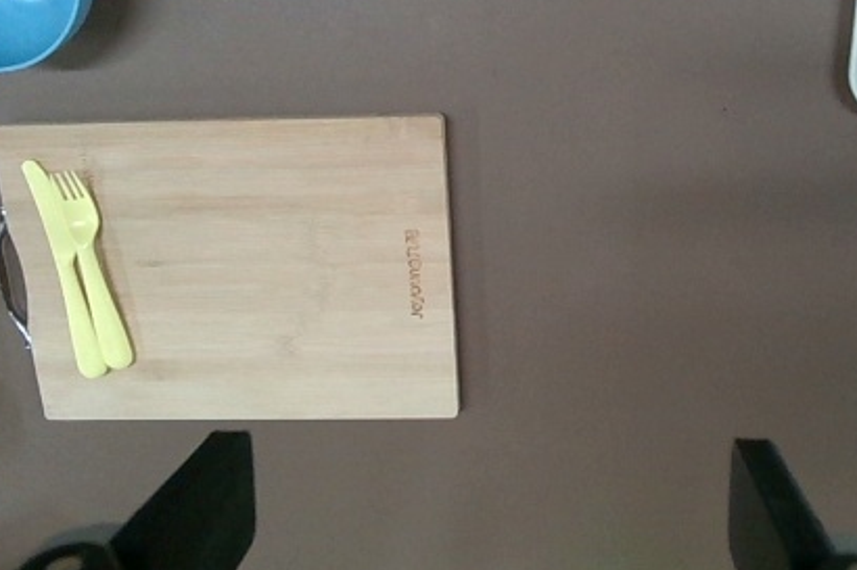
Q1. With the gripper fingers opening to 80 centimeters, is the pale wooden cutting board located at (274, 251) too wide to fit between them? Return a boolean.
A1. false

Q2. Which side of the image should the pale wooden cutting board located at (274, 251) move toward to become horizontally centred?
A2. right

